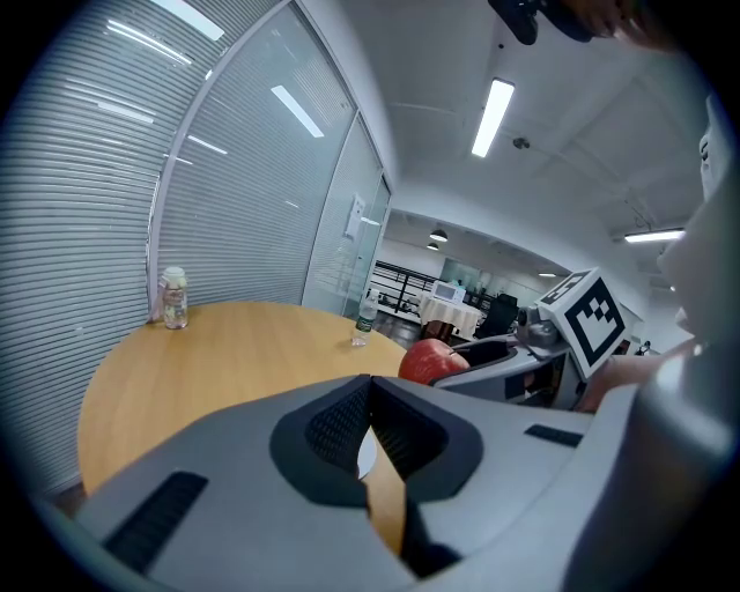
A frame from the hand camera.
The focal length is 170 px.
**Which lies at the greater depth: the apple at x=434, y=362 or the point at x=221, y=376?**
the point at x=221, y=376

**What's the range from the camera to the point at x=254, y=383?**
approximately 33.7cm

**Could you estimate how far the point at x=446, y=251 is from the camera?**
approximately 413.7cm

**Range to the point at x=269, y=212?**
approximately 84.6cm

